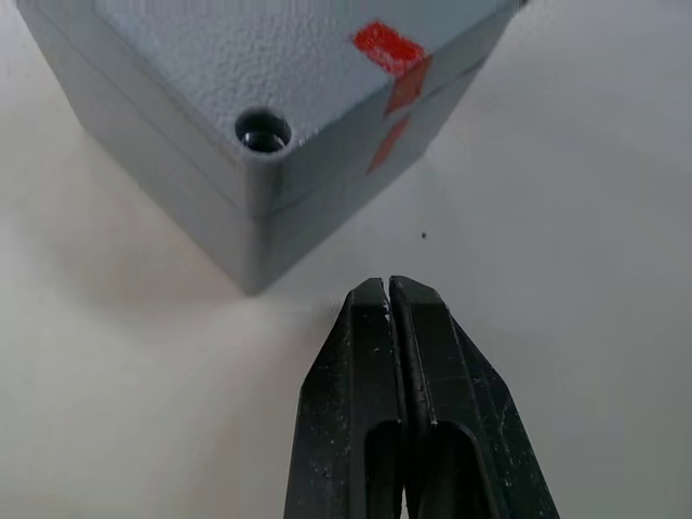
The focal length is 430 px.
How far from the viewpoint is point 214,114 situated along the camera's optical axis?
0.193 feet

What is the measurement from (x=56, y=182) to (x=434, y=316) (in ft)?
0.319

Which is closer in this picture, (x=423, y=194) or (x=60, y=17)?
(x=60, y=17)

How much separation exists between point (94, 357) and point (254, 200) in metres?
0.056

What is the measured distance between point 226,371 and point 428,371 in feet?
0.171

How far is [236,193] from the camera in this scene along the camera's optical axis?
0.223 feet

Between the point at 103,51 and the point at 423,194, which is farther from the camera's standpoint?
the point at 423,194

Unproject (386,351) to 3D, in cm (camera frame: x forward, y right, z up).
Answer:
(6.7, 0.6, -1.5)

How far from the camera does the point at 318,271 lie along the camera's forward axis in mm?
112

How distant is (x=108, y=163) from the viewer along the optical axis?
0.111 m

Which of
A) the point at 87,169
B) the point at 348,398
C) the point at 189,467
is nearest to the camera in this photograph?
the point at 348,398

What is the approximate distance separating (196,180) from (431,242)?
7.0cm

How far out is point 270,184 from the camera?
0.210 feet

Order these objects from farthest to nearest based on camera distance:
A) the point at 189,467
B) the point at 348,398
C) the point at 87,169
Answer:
the point at 87,169, the point at 189,467, the point at 348,398

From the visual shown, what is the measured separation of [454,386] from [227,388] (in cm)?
5.5

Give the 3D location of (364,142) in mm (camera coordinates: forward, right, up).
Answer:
(81, 4, 22)

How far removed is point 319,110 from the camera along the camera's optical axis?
0.208ft

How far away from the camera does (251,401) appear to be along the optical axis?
9.4 centimetres

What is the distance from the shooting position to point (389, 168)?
0.367ft

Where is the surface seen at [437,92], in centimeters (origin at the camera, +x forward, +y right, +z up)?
(9.5, 2.0, 3.7)

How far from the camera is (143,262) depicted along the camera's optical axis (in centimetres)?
10.2

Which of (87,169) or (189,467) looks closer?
(189,467)
